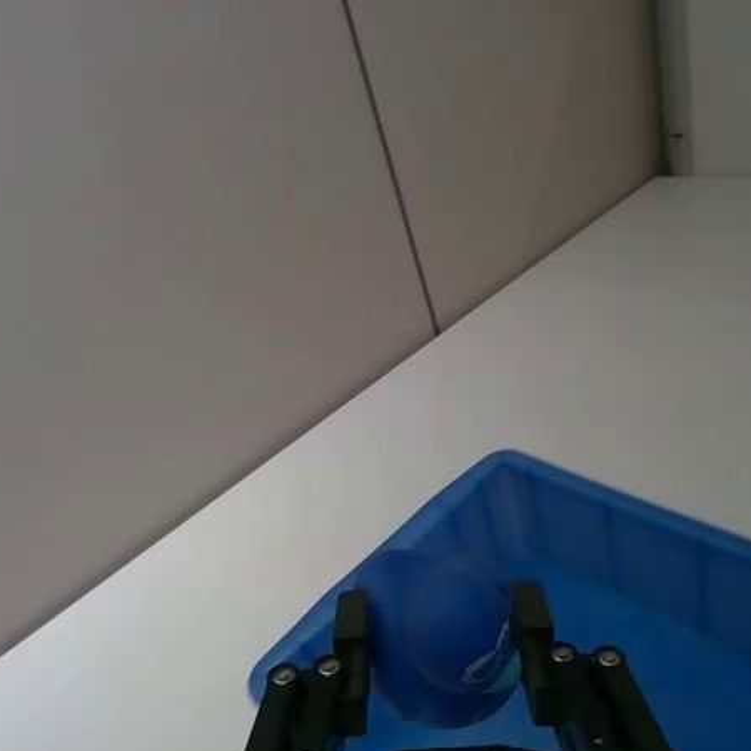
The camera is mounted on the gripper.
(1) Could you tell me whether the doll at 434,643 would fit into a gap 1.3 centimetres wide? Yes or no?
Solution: No.
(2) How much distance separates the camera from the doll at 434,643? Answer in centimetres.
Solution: Approximately 14.8 centimetres.
